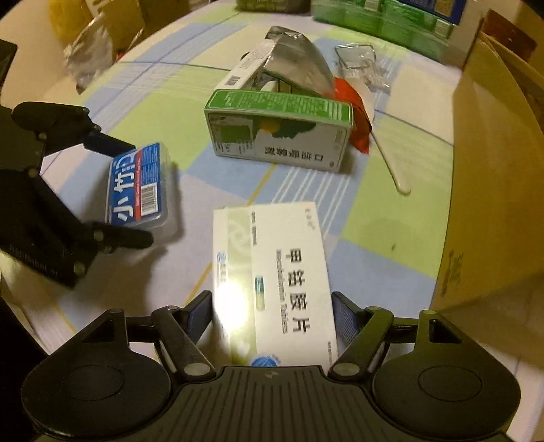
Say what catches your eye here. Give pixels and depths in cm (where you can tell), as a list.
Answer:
- white spoon [390, 163]: 22.3 cm
- big cardboard box [492, 169]

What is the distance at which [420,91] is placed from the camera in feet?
0.914

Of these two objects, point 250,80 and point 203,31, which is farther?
point 203,31

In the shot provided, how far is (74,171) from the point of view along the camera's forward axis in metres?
0.234

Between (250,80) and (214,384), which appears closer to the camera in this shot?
(214,384)

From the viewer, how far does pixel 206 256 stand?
19.1cm

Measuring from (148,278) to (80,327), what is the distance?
84 mm

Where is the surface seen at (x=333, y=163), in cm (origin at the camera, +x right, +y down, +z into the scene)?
(5.3, -6.2, 20.8)

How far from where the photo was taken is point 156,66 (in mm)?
319

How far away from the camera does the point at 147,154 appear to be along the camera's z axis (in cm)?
19.1

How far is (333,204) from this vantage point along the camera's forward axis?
0.685 feet

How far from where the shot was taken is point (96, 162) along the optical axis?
0.237 metres

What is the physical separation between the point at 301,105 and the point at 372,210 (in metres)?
0.105

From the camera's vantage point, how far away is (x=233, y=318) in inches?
4.81

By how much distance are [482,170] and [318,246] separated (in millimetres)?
157

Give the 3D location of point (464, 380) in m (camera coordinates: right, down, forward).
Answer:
(0.049, 0.036, 0.042)

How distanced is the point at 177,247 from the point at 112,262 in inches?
2.57

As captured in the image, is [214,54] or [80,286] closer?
[80,286]
